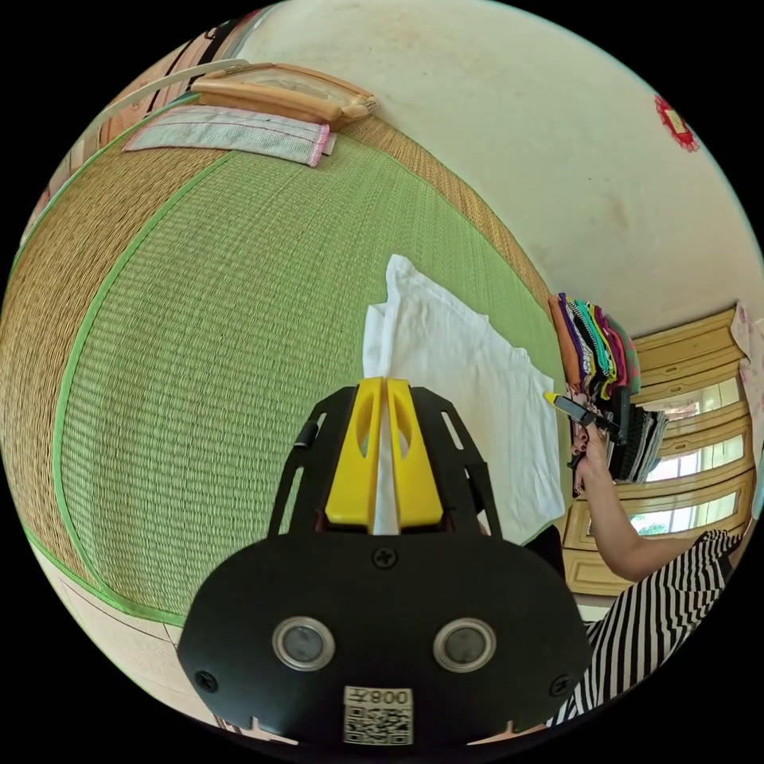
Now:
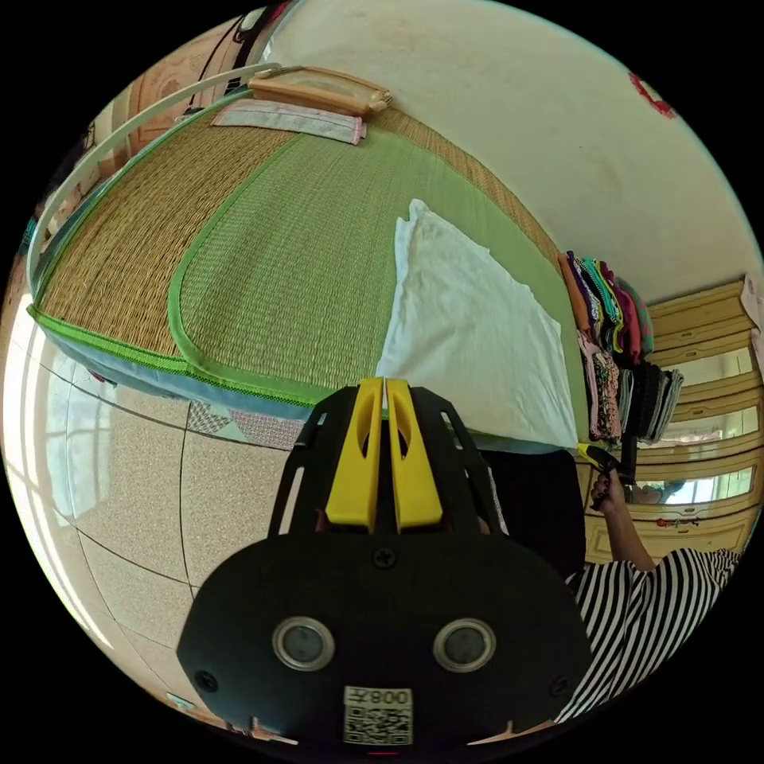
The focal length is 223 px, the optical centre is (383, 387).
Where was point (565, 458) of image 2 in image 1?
[552, 533]
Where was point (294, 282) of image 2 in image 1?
[194, 493]
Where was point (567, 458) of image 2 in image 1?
[554, 532]
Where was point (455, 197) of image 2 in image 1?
[449, 243]
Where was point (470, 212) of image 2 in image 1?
[467, 263]
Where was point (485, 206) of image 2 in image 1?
[482, 250]
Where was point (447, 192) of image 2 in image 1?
[440, 235]
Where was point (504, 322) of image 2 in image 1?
[502, 431]
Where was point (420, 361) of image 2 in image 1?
hidden
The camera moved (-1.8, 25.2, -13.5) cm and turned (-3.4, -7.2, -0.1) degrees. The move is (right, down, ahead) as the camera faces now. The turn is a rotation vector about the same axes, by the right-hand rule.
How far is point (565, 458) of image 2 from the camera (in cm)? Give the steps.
In image 1: (552, 533)
Lens distortion: too large to triangulate
Depth ≈ 68.0 cm
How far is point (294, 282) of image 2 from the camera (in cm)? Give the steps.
In image 1: (194, 493)
Lens distortion: too large to triangulate
Depth ≈ 31.0 cm
